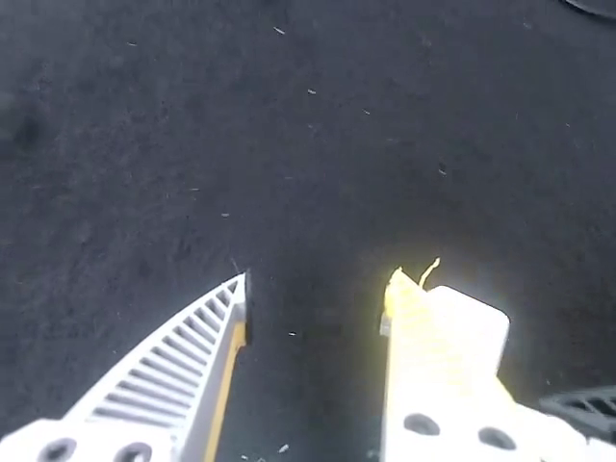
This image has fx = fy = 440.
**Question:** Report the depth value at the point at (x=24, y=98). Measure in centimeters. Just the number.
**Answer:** 19.6

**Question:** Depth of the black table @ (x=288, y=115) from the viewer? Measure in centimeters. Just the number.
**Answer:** 21.2

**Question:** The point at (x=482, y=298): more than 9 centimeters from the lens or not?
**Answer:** yes

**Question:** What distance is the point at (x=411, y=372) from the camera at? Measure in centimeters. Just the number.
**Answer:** 9.0

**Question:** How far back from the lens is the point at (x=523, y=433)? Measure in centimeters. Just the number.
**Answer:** 7.4

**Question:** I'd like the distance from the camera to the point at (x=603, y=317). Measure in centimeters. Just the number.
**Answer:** 19.2

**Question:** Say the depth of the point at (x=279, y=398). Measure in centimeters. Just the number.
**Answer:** 16.4

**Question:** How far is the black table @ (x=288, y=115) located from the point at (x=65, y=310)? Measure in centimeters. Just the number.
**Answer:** 12.7

